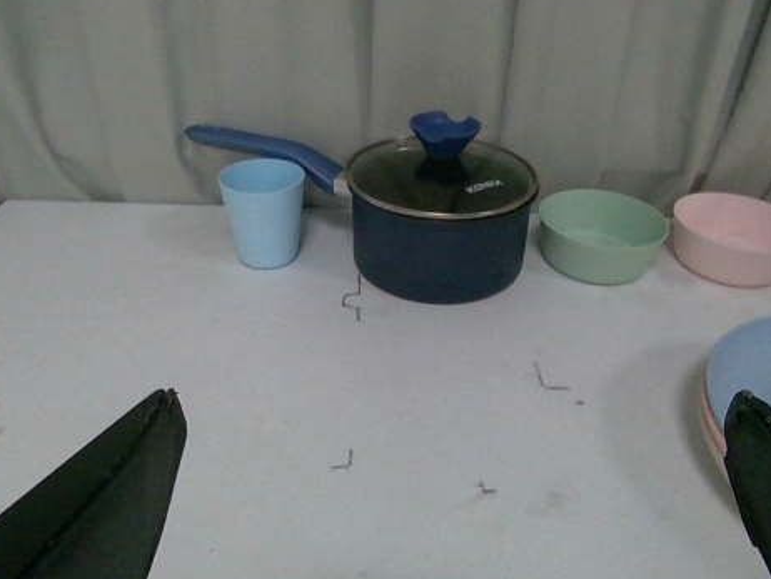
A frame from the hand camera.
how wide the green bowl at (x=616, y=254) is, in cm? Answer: Somewhere near 11.3 centimetres.
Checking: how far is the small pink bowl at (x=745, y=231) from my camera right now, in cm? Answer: Around 66.7 centimetres.
